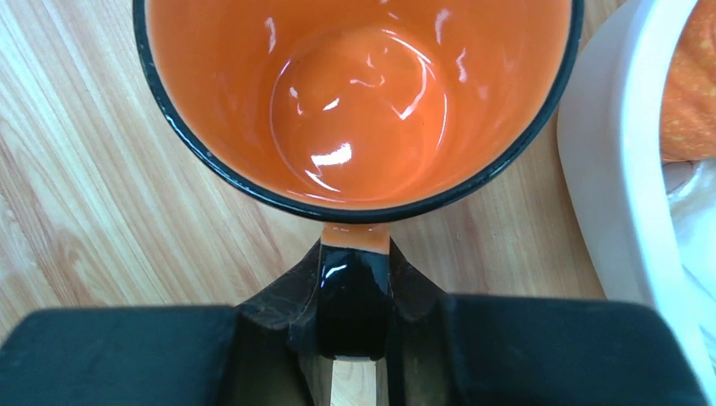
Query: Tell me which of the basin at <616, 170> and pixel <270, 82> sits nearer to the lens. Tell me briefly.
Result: That would be the basin at <616, 170>.
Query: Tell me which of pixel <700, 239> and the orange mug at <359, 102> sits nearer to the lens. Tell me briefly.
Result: That would be pixel <700, 239>.
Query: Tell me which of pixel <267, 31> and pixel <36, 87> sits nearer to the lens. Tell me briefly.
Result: That would be pixel <267, 31>.
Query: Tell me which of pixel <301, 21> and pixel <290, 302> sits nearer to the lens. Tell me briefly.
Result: That would be pixel <290, 302>.
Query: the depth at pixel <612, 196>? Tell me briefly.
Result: 10.9 centimeters, roughly.
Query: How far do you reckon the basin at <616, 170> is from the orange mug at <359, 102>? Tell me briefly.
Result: It's about 9.6 centimeters.
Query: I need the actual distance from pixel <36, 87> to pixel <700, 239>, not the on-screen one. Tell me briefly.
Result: It's about 25.7 centimeters.
